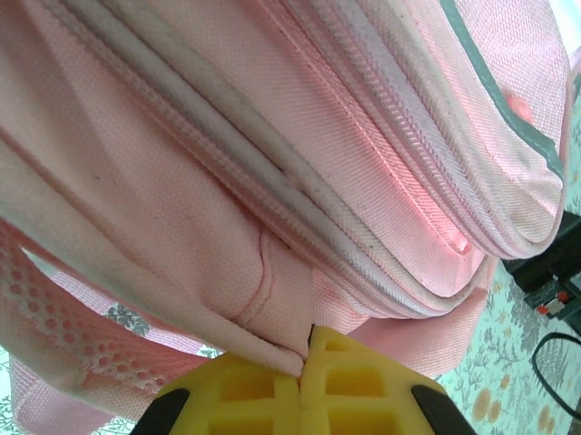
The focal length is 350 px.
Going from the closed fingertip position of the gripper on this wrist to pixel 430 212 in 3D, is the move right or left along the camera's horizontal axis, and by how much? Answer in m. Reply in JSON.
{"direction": "right", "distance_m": 0.042}

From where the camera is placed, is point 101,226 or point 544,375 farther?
point 544,375

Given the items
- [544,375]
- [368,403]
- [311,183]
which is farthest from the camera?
[544,375]

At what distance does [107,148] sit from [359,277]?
67 millimetres

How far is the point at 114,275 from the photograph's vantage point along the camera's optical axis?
0.063 metres

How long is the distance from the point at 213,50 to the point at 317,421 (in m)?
0.069

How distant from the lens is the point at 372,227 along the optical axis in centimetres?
9.6

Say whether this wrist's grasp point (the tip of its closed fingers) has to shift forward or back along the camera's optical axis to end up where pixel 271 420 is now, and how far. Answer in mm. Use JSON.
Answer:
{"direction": "back", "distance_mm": 38}

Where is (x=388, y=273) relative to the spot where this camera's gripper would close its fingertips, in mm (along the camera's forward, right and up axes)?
(7, 25, 19)

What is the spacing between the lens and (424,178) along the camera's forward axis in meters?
0.102

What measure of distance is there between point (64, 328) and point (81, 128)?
45mm

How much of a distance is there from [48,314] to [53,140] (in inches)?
1.56

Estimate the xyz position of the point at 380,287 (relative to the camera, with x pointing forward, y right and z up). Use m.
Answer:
(0.100, 0.025, -0.020)

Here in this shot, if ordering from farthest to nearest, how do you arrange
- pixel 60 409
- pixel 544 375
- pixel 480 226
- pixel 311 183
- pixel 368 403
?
pixel 544 375 > pixel 60 409 > pixel 480 226 > pixel 311 183 > pixel 368 403

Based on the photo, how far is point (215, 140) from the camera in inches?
2.83

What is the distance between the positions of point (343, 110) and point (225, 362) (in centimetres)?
6.6

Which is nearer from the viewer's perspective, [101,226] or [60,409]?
[101,226]

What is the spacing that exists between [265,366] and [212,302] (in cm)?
1.7

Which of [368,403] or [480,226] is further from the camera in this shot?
[480,226]

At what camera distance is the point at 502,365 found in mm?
432

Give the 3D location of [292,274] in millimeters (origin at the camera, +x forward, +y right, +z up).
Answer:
(87, 0, -14)

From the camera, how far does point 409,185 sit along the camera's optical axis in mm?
105

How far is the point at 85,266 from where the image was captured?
0.061 m

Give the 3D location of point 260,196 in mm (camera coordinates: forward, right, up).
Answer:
(79, -7, 5)

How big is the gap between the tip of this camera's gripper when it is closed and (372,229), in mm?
37

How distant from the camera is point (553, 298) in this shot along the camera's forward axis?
0.226 meters

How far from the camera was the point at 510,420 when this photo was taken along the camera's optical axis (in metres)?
0.465
